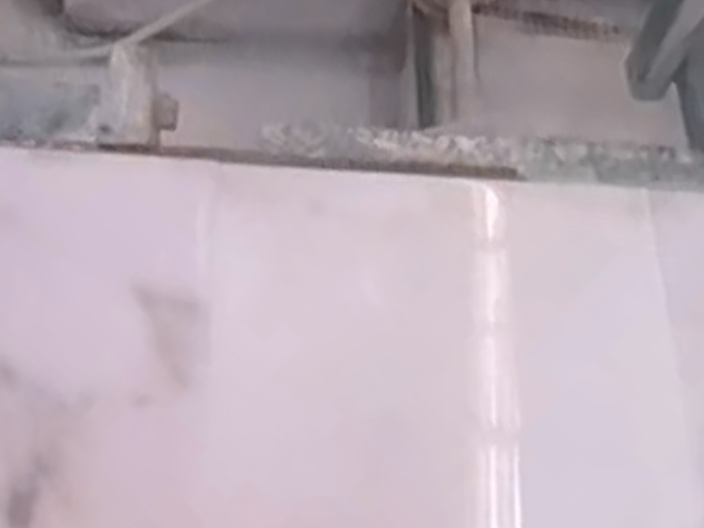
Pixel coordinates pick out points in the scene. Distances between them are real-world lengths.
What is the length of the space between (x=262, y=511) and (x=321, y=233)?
0.208m

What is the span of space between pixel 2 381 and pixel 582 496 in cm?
36.2

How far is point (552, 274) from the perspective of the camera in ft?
2.450

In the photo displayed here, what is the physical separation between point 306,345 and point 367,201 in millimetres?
129

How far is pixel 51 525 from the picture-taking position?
600mm

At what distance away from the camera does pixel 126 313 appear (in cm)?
68.1

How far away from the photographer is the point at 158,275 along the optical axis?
699 mm

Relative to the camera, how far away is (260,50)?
6.253 feet

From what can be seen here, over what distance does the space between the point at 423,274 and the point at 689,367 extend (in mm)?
186

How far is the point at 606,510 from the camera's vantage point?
64.7cm

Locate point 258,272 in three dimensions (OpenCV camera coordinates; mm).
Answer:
(-63, 7, 717)

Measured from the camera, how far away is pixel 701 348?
0.728m

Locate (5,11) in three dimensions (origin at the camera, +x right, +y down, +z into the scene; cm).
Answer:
(-62.5, -44.8, 196.0)

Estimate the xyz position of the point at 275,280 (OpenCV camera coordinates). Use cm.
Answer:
(-5.2, 1.3, 71.4)

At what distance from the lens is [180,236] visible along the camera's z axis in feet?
2.356

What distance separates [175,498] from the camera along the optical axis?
2.044ft
